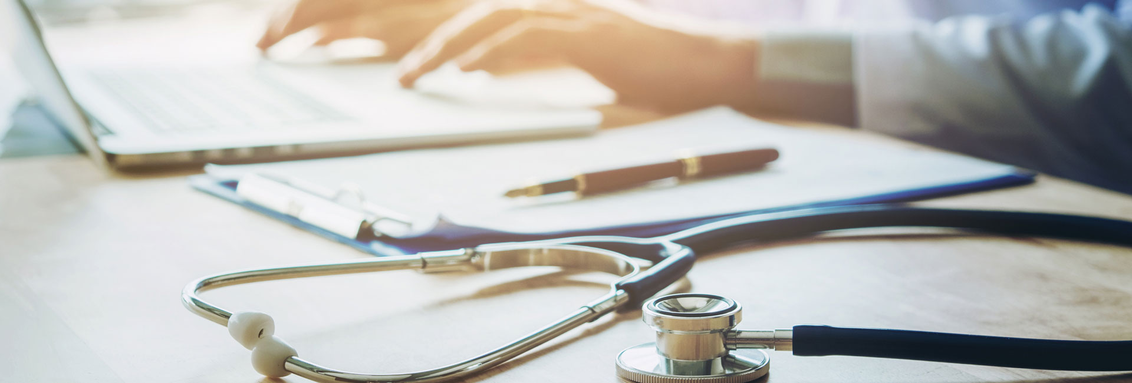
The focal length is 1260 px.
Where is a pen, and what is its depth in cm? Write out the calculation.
Location: (653, 173)
Endpoints: (506, 193), (778, 155)
Apparent size = √((778 − 506)² + (193 − 155)²) = 275 px
Actual size ≈ 12.3 cm
Distance from the camera = focal length × actual size ÷ apparent size = 1260 × 12.3 ÷ 275 = 56.4 cm
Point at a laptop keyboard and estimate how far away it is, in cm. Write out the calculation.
Location: (213, 101)
Endpoints: (91, 73), (346, 119)
Apparent size = √((346 − 91)² + (119 − 73)²) = 259 px
Actual size ≈ 14.9 cm
Distance from the camera = focal length × actual size ÷ apparent size = 1260 × 14.9 ÷ 259 = 72.5 cm
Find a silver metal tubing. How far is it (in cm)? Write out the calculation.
Location: (761, 339)
Endpoints: (724, 339), (792, 339)
Apparent size = 792 − 724 = 68 px
Actual size ≈ 1.9 cm
Distance from the camera = focal length × actual size ÷ apparent size = 1260 × 1.9 ÷ 68 = 35.2 cm
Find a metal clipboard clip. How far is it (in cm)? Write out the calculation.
Location: (326, 207)
Endpoints: (238, 184), (412, 230)
Apparent size = √((412 − 238)² + (230 − 184)²) = 180 px
Actual size ≈ 6.9 cm
Distance from the camera = focal length × actual size ÷ apparent size = 1260 × 6.9 ÷ 180 = 48.3 cm
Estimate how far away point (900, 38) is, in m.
0.756
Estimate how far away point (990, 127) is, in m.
0.726
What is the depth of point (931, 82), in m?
0.734
